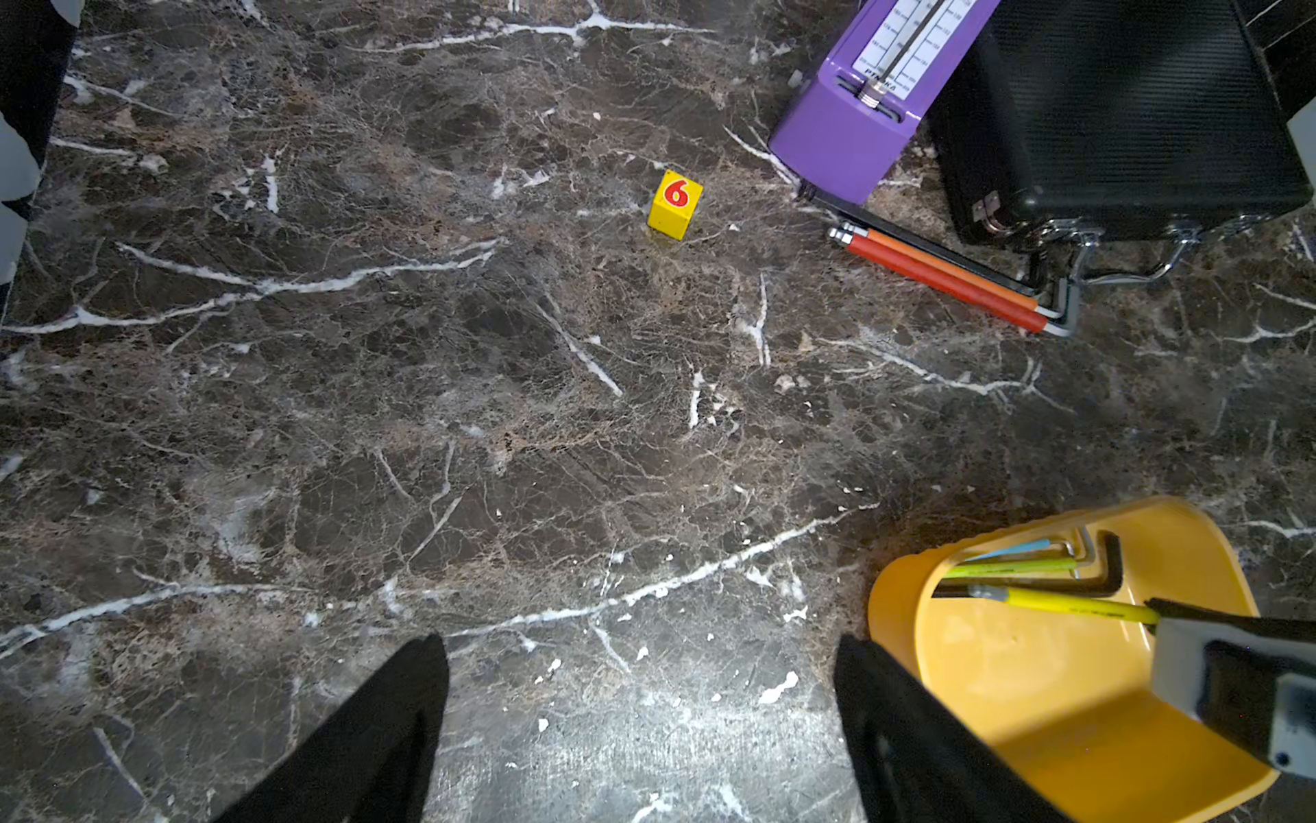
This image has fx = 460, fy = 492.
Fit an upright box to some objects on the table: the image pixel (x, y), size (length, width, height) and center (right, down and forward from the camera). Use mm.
yellow number cube: [674, 205], [32, 29, 26], [12, -140, 341] mm

